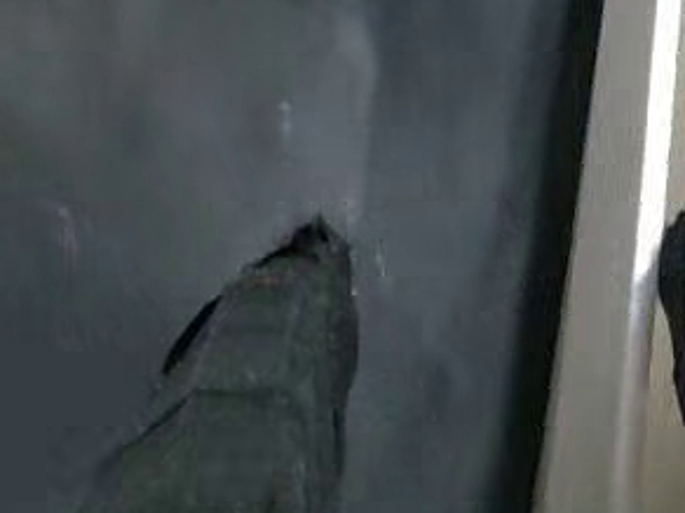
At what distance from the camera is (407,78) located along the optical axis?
14.8 cm

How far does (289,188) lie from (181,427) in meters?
0.072

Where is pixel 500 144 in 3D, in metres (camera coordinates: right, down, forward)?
(0.024, -0.017, 0.145)

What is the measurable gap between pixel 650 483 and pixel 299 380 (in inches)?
1.67

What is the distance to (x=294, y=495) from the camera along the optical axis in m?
0.067

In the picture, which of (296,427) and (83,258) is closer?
(296,427)

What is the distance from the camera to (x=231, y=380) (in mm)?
74

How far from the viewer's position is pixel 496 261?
0.444 feet

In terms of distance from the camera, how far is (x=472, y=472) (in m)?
0.121

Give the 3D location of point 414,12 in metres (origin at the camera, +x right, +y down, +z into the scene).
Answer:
(0.012, -0.040, 0.153)

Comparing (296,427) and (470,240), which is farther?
(470,240)

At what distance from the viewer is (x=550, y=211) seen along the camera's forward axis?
0.457 feet

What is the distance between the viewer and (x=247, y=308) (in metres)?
0.083

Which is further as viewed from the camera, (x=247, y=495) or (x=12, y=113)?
(x=12, y=113)

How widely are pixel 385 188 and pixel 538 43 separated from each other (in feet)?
0.125

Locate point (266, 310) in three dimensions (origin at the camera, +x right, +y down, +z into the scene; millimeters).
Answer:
(-6, 4, 83)

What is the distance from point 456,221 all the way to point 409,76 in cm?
2.6

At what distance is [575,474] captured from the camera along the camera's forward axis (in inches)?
3.82

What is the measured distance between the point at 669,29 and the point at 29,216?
0.087 m

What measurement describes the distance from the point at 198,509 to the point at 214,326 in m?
0.019

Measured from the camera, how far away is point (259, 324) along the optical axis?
8.0cm
